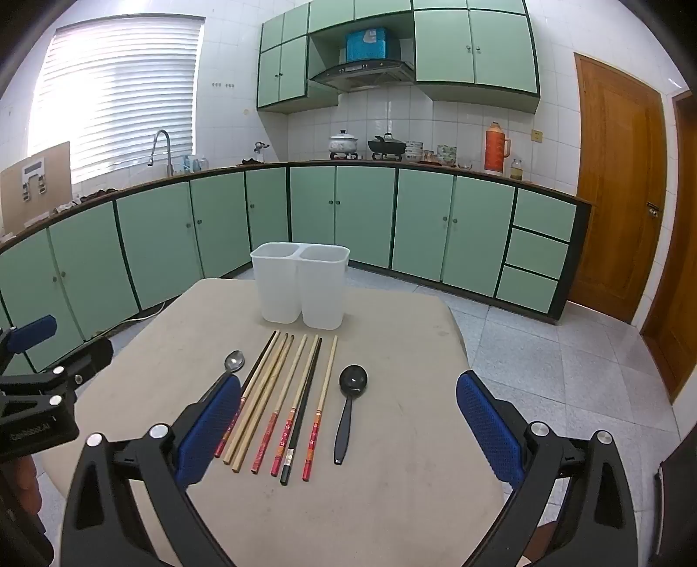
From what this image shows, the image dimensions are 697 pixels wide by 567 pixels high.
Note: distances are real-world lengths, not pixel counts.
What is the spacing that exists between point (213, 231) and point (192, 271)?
28.7cm

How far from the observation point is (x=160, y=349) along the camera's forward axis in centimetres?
35.4

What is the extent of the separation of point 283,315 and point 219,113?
87.87 inches

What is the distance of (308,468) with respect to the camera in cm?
21.5

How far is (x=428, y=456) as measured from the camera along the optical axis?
22.9 cm

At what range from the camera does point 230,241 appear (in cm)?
167.1

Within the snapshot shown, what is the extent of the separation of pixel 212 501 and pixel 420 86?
78.02 inches

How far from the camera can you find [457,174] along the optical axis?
1.303 m

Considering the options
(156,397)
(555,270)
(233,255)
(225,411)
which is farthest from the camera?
(233,255)

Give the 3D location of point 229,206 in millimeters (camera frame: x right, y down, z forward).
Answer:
(-791, -601, 1580)

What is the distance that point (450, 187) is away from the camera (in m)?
1.359

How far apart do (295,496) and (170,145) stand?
2247 mm

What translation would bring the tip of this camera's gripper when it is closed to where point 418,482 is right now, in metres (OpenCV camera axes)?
(0.065, 0.139, 0.074)

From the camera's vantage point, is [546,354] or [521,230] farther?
[521,230]

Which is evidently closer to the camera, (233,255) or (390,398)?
(390,398)

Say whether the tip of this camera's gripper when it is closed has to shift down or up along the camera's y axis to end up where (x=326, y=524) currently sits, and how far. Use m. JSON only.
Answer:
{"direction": "down", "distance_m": 0.157}

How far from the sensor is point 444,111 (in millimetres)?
1579

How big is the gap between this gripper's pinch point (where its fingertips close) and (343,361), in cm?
24.0

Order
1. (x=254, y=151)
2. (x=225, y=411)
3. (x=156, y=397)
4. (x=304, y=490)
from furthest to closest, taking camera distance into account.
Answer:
(x=254, y=151), (x=156, y=397), (x=304, y=490), (x=225, y=411)

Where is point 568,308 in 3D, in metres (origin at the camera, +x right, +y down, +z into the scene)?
(1.618, 0.086, 1.486)

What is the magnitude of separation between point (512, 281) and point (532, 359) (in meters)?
0.505

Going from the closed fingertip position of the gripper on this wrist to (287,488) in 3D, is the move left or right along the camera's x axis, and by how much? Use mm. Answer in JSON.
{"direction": "left", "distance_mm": 58}

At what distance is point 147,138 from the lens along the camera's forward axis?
49.61 inches

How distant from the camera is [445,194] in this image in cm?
139.2

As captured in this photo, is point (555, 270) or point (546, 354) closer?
point (546, 354)

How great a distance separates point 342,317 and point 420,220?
129.6cm

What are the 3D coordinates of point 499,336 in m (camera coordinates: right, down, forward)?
(0.787, 0.205, 1.239)
